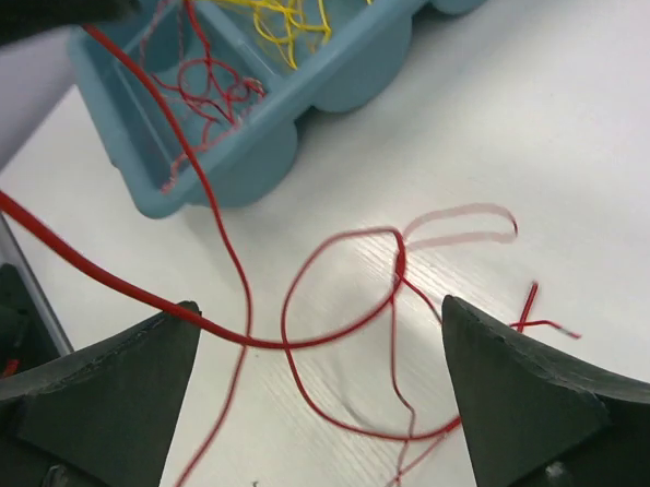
**Question:** depth of point (598, 455)
Measure in centimeters.
**Answer:** ~5.9cm

**Question:** So how far away from us is point (439, 372) in this picture (centimeters)?
**Answer:** ~26.8cm

**Question:** If I'm looking through this camera, how far away is point (552, 213) (centimeters)?
**Answer:** ~27.4cm

**Question:** what is distance between point (451, 150) and point (203, 348)
Measure in centimeters.
**Answer:** ~24.9cm

